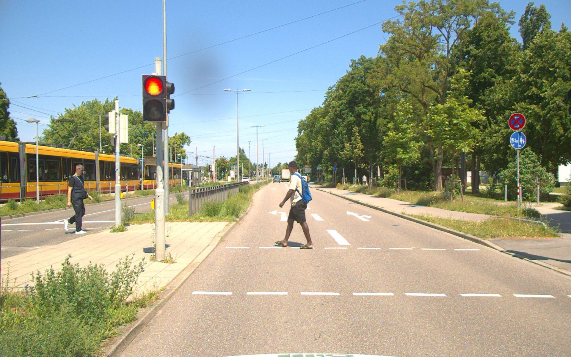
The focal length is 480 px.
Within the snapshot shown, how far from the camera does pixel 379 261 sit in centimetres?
873

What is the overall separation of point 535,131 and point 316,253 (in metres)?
23.5

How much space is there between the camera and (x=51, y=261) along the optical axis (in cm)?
797

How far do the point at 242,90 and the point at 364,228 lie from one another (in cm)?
2998

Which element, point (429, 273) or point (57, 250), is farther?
point (57, 250)

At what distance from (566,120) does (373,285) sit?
25.9m

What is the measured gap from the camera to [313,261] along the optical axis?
28.4 feet

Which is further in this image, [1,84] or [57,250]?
[1,84]

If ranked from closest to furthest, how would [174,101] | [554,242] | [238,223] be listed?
[174,101], [554,242], [238,223]

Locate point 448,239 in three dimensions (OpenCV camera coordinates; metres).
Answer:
(3.86, 1.48, 11.73)

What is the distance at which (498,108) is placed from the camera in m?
34.7

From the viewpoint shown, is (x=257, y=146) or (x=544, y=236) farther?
(x=257, y=146)

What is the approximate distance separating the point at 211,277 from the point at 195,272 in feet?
1.74

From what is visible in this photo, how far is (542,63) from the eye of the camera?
1159 inches

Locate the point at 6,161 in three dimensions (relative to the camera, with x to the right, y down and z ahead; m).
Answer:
(-14.95, -0.73, 25.32)

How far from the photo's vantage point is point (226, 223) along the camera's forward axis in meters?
14.4

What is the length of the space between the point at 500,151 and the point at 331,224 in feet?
67.5

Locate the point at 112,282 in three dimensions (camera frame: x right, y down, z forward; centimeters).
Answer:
(-165, 95, 447)

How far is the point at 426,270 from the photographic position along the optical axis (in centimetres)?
794

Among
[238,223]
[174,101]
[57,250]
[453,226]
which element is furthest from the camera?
[238,223]

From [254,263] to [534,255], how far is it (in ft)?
18.0

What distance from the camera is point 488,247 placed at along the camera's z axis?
10525 millimetres

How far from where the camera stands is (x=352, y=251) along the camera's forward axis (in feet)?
31.9
